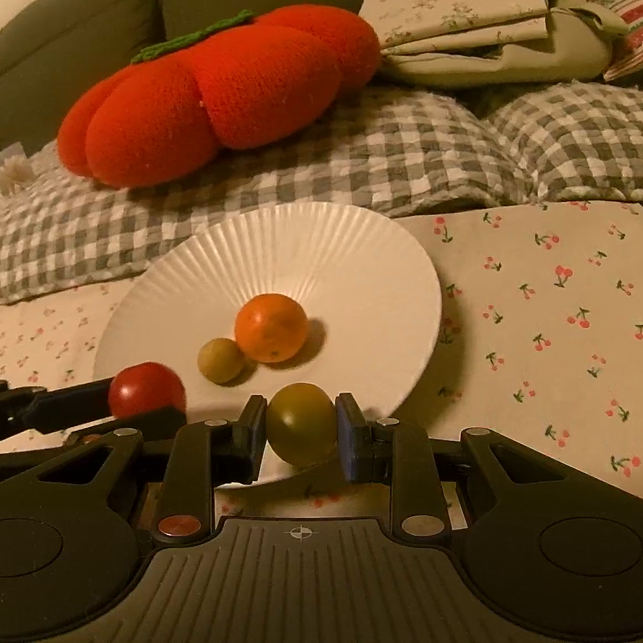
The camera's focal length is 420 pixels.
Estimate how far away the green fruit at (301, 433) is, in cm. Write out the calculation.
Actual size: about 2.8 cm
Endpoints: (301, 382), (301, 467)
Size in pixels = 467 - 382 = 85 px
Depth = focal length * actual size / size in pixels = 420 * 2.8 / 85 = 13.8 cm
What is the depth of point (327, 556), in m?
0.051
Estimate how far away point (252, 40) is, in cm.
29.8
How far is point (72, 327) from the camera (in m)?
0.337
